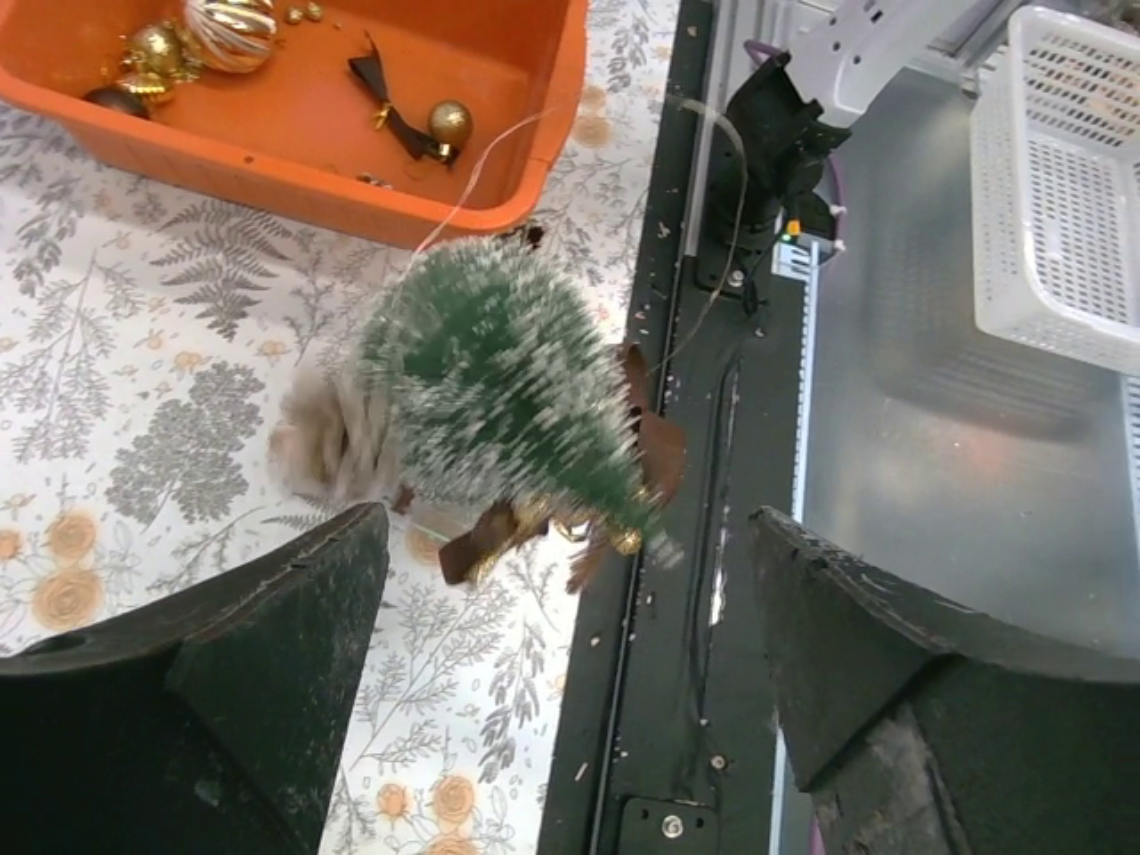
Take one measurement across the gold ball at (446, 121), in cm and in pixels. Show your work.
True span ≈ 3.5 cm
Edges: (430, 117), (472, 128)
Apparent span = √((472 - 430)² + (128 - 117)²) = 43 px
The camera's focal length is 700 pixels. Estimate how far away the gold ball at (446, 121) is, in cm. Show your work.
Distance = focal length × true span / apparent span = 700 × 3.5 / 43 = 57.0 cm
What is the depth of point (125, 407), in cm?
49.2
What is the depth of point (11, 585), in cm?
44.4
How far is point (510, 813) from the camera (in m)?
0.462
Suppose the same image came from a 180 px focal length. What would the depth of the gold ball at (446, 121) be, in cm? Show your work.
Distance = focal length × true span / apparent span = 180 × 3.5 / 43 = 14.7 cm
